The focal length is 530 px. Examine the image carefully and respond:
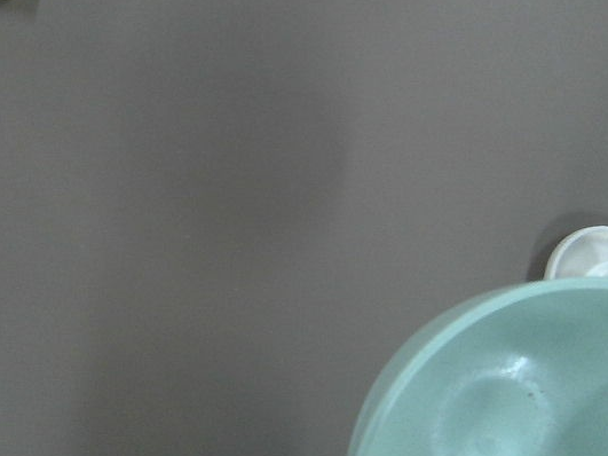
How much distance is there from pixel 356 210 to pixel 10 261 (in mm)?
210

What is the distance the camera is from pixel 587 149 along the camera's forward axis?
0.361 meters

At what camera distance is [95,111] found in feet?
1.030

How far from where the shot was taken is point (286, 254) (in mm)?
338

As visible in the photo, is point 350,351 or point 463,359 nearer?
point 463,359

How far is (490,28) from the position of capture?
0.343 metres

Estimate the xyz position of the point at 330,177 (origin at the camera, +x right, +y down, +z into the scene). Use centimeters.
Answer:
(1.7, -3.2, 33.7)

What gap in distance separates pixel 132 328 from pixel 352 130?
0.184m

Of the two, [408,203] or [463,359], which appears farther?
[408,203]

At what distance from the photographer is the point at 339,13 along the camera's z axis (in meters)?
0.329

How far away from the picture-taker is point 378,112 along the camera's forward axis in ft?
1.108

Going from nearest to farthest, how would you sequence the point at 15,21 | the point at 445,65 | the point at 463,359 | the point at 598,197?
the point at 463,359
the point at 15,21
the point at 445,65
the point at 598,197

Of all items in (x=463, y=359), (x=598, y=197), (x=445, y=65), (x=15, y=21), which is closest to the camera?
(x=463, y=359)

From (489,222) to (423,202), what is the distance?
0.049 meters

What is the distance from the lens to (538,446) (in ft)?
0.657

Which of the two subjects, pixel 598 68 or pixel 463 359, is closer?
pixel 463 359

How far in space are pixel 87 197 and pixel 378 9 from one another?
0.212 meters

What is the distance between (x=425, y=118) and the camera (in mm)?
342

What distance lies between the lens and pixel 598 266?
0.367 m

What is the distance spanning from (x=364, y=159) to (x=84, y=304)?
0.194 m

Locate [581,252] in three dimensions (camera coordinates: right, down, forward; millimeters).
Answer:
(190, 17, 363)

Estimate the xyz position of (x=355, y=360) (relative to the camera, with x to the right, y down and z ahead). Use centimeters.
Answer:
(3.4, 8.7, 35.0)

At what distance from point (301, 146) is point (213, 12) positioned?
95mm
